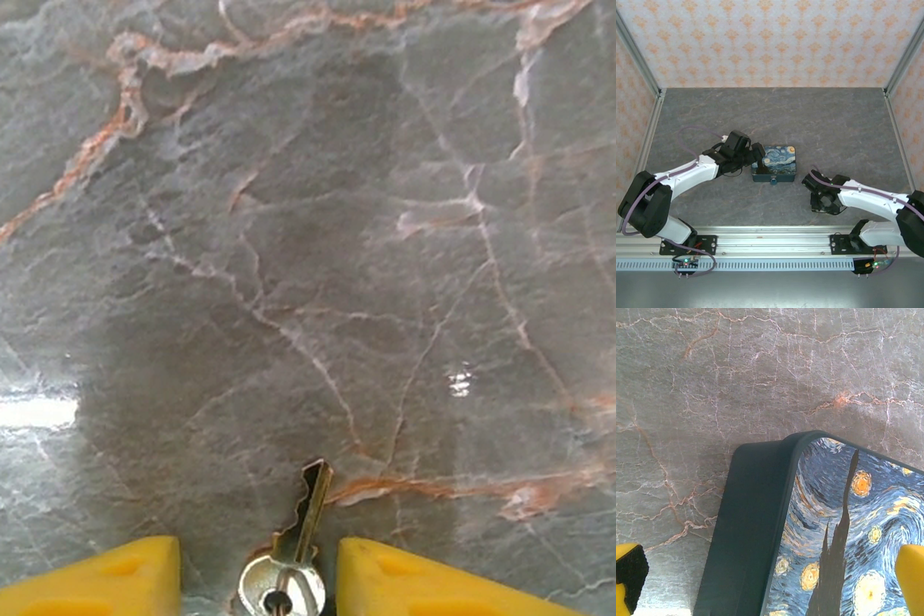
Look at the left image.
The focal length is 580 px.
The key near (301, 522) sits 0.4 in from the gripper's fingertips.
